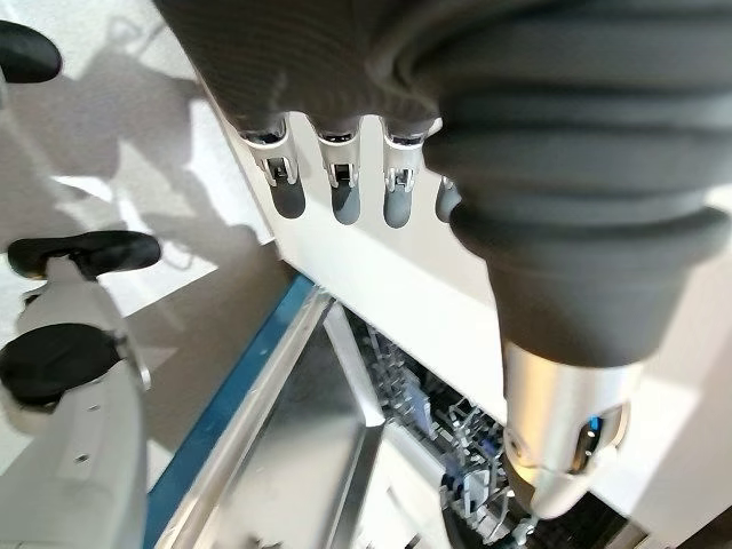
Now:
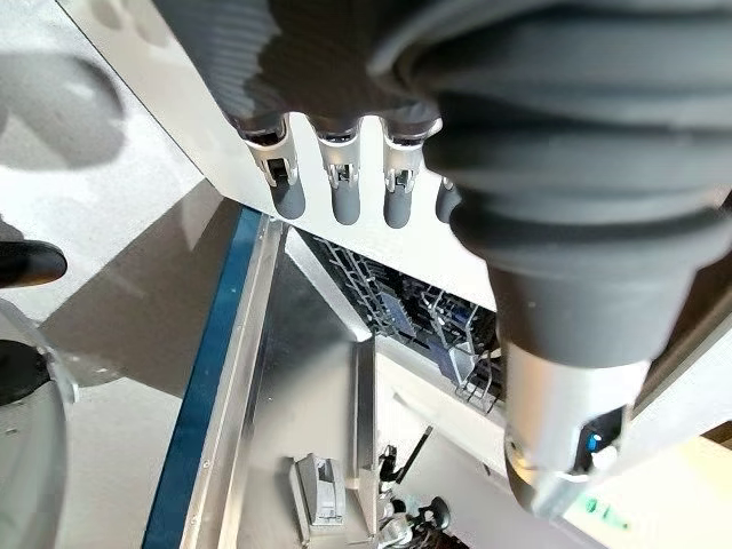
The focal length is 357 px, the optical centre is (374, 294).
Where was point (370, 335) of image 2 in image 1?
[382, 421]
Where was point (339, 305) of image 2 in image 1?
[359, 383]
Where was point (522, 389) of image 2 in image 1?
on the gripper
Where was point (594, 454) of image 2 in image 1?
on the gripper
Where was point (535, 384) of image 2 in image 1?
on the gripper
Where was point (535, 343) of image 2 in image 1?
on the gripper
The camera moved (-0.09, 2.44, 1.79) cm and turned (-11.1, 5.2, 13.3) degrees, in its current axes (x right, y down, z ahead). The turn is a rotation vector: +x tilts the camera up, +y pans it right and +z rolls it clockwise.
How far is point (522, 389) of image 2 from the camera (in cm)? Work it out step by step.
In image 1: it moves with the camera, so can't triangulate
Estimated depth ≈ 8.7 cm
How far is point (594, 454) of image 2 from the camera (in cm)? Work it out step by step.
In image 1: it moves with the camera, so can't triangulate
Estimated depth ≈ 8.9 cm
